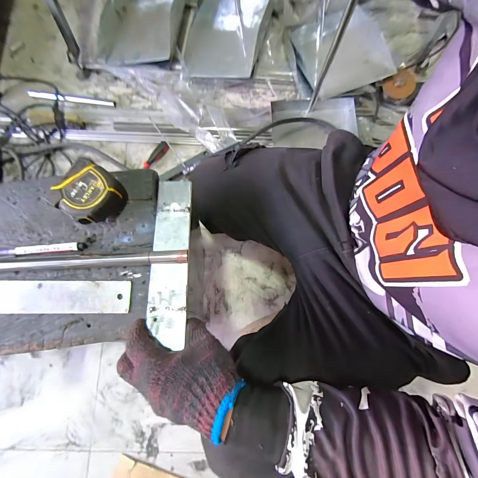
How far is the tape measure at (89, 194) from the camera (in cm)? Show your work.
Opposite edges: (69, 169), (118, 215)
Real size ≈ 9.6 cm
Apparent size = √((118 - 69)² + (215 - 169)²) = 67 px
Focal length ≈ 250 px
Depth = focal length · real size / apparent size = 250 · 9.6 / 67 = 35.8 cm
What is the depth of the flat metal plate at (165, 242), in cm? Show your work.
Opposite edges: (172, 181), (164, 345)
Real size ≈ 23.0 cm
Apparent size = √((172 - 164)² + (345 - 181)²) = 164 px
Depth = focal length · real size / apparent size = 250 · 23.0 / 164 = 35.1 cm
